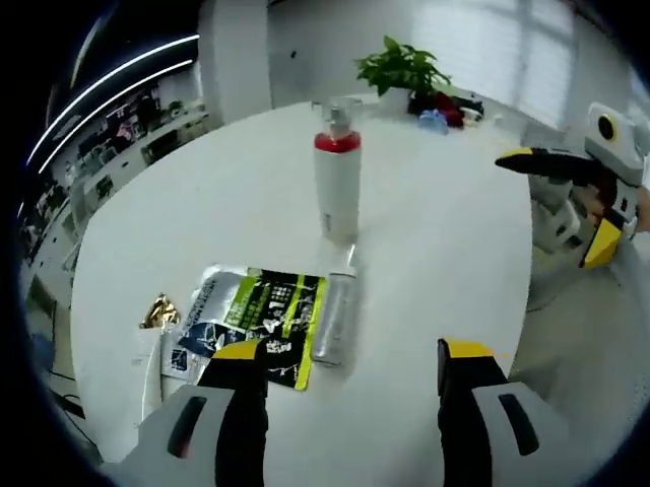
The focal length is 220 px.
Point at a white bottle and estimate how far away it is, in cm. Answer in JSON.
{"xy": [337, 144], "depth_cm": 17.4}
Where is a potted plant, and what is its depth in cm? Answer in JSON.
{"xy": [402, 71], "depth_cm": 57.4}
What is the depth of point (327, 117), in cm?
15.9
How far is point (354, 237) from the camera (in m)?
0.267
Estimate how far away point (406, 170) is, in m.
0.396
